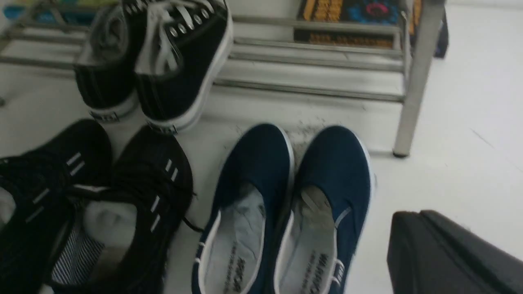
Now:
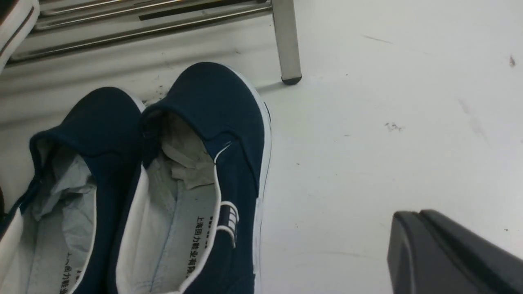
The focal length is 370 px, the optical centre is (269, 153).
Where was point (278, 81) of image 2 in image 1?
[389, 150]
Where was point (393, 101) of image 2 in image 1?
[474, 204]
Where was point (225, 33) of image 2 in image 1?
[359, 85]
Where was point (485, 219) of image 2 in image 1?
out of view
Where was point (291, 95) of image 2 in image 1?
[397, 168]
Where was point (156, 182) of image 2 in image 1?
[295, 220]
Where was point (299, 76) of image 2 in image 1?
[407, 154]
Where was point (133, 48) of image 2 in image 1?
[285, 75]
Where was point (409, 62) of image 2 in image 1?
[501, 171]
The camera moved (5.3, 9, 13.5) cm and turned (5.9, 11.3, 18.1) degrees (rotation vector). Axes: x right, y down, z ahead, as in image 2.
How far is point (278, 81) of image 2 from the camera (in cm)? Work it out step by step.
Match in image 1: (389, 150)
Lens distortion: small
Corrected for the turn = (389, 150) rotated by (-5.9, -11.3, -18.1) degrees = (313, 163)
Parallax in y = 163 − 81 = 82 px
Pixels from centre = 163 − 153 = 10 px
Depth = (focal length × move down − pixels from centre × move ahead) / parallax = (370 × 9 − 10 × 13.5) / 82 = (3330 − 135) / 82 = 3195 / 82 = 39.0 cm
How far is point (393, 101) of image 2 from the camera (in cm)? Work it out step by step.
Match in image 1: (474, 204)
Lens distortion: small
Corrected for the turn = (474, 204) rotated by (-5.9, -11.3, -18.1) degrees = (400, 186)
Parallax in y = 186 − 101 = 85 px
Pixels from centre = 186 − 153 = 33 px
Depth = (focal length × move down − pixels from centre × move ahead) / parallax = (370 × 9 − 33 × 13.5) / 85 = (3330 − 445.5) / 85 = 2884.5 / 85 = 33.9 cm
